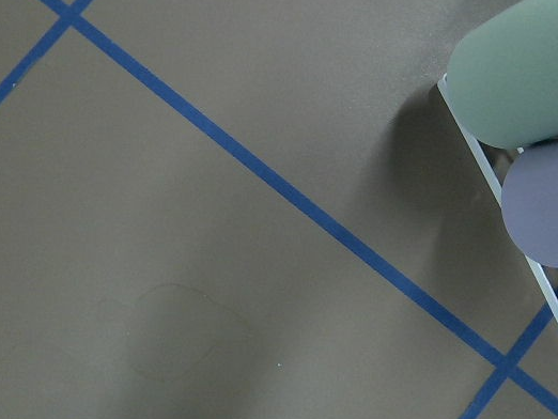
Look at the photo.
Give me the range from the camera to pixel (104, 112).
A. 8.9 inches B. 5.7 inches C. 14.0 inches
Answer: C.
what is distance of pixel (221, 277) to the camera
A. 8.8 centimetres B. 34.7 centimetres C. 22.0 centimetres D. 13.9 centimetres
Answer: B.
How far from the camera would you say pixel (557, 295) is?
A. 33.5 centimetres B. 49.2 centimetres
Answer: A.
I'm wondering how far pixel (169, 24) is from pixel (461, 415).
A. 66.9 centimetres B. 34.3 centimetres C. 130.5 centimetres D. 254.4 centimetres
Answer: B.
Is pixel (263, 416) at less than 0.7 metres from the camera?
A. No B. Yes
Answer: B.
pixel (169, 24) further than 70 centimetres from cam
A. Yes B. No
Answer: B.
